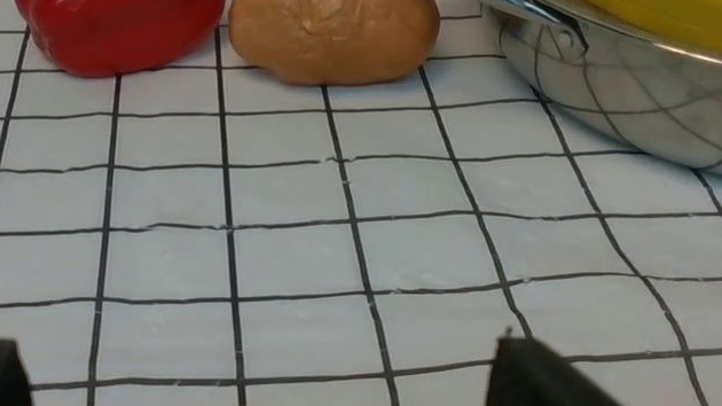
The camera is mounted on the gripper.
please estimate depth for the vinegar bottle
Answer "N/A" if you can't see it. N/A
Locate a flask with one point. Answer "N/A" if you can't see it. N/A
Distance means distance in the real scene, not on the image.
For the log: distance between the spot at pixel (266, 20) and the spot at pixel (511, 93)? 11.6 cm
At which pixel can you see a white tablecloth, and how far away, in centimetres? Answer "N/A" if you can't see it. (233, 257), 37.6 cm
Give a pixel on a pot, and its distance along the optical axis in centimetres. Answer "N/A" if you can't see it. (644, 83), 41.4 cm
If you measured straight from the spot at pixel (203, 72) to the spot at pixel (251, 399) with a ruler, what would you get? 19.5 cm
